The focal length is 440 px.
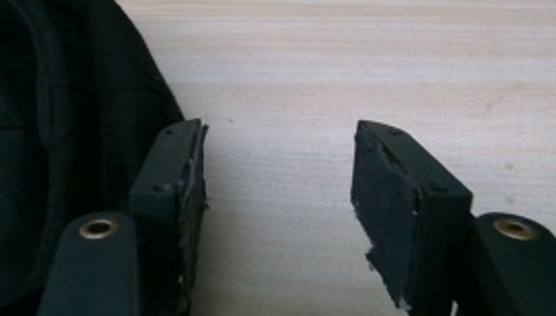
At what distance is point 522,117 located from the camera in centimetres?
16.1

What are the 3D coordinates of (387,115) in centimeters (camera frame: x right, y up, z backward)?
(4.1, 1.6, -16.9)

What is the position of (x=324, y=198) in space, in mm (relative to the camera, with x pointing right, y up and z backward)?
(16, -14, -159)

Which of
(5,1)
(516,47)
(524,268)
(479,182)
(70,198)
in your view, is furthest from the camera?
(516,47)

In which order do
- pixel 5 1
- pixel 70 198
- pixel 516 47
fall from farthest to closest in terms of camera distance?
pixel 516 47 → pixel 5 1 → pixel 70 198

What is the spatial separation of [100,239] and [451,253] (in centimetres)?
5.4

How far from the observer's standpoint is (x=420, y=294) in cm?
7.6

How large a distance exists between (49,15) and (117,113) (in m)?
0.04

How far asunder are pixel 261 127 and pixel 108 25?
7.1 cm

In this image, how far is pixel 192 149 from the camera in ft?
0.28

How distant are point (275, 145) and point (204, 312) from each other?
0.211 ft

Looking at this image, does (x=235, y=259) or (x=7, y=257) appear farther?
(x=235, y=259)

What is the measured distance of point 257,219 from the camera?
0.16 m

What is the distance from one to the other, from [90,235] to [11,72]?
8.5 centimetres

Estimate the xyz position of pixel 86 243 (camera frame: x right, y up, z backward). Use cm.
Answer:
(-2.8, -1.2, -6.3)

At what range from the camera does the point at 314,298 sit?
14.5 centimetres

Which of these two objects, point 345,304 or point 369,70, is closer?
point 345,304

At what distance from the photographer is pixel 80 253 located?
0.200ft

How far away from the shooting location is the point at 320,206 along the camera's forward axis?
15.7 cm

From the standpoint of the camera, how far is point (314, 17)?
0.20 m

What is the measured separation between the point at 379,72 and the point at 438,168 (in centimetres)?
10.6

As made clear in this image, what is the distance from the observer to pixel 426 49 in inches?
7.05

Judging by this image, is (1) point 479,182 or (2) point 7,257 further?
(1) point 479,182
